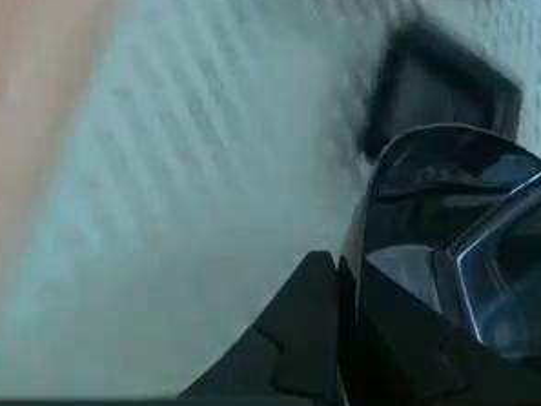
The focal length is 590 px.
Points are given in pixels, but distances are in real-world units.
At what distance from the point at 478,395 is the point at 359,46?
0.680 feet

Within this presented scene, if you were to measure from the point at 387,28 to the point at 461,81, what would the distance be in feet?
0.140

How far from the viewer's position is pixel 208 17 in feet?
0.700

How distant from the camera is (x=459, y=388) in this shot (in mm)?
61

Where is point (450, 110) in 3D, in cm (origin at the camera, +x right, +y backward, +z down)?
(7.2, -23.5, -3.7)

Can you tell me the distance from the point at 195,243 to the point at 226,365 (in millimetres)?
128

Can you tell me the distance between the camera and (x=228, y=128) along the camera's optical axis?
0.207 meters

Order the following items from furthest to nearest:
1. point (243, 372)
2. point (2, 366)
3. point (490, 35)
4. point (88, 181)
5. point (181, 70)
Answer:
point (490, 35) → point (181, 70) → point (88, 181) → point (2, 366) → point (243, 372)

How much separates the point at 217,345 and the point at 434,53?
0.139 meters

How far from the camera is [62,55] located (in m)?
0.324

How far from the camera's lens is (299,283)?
0.301 feet

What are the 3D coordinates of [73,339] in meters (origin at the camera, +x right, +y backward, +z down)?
(-0.055, -0.169, 0.038)

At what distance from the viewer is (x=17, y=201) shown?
297mm

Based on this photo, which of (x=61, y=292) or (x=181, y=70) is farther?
(x=181, y=70)

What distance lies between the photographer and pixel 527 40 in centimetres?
30.8

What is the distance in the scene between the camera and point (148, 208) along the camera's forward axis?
18.8 cm

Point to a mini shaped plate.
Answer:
[479, 246]

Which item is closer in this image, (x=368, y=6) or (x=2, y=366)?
(x=2, y=366)
